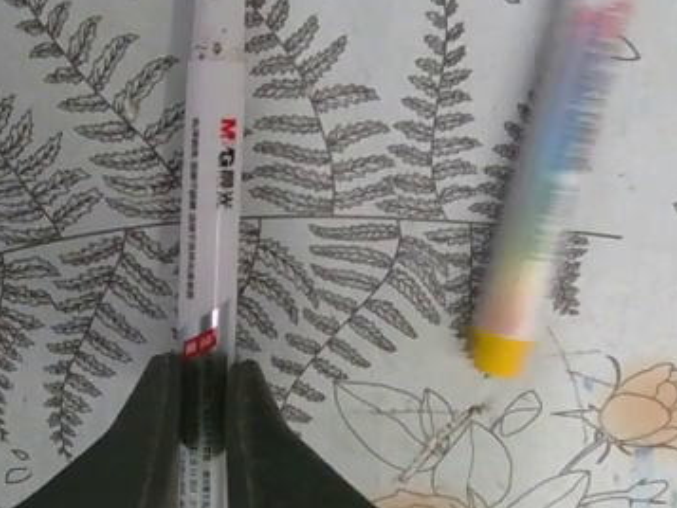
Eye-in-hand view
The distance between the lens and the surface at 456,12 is 14.7 centimeters.
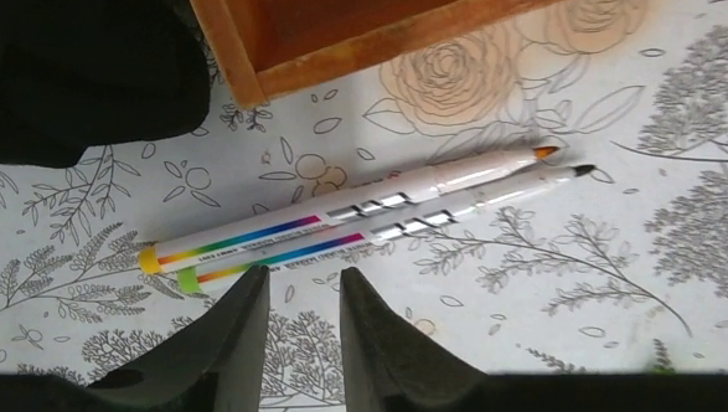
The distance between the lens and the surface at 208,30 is 10.4 centimeters.
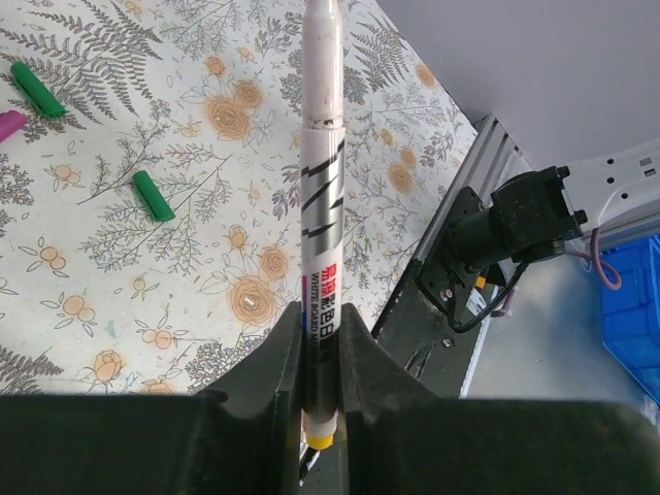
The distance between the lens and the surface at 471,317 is 52.4 centimeters.
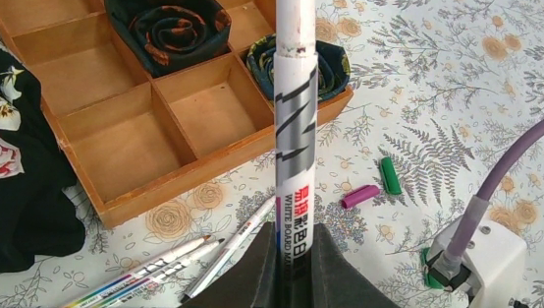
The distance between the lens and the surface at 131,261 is 36.0 centimeters.
